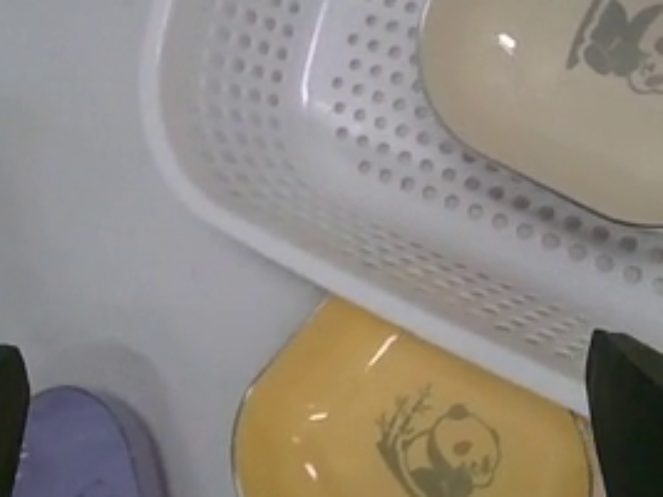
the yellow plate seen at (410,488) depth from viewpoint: 42.4 centimetres
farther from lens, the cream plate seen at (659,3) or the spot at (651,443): the cream plate seen at (659,3)
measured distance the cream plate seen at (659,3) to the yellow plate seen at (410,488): 22.2 centimetres
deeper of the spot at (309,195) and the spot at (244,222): the spot at (309,195)
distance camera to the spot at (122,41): 53.8 centimetres
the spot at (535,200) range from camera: 40.3 centimetres
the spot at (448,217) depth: 42.2 centimetres
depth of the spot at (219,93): 43.4 centimetres
